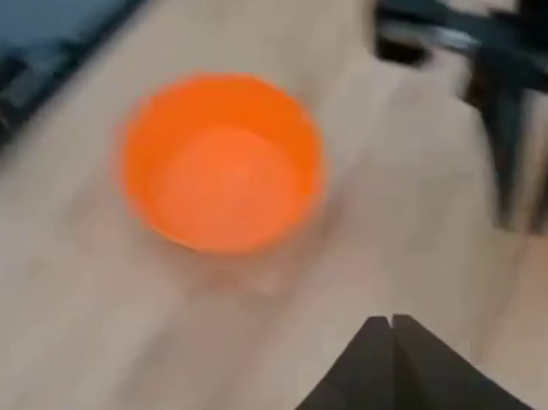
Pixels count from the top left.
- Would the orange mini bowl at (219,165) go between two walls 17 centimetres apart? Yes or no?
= yes
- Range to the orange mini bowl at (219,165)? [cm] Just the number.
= 32.9
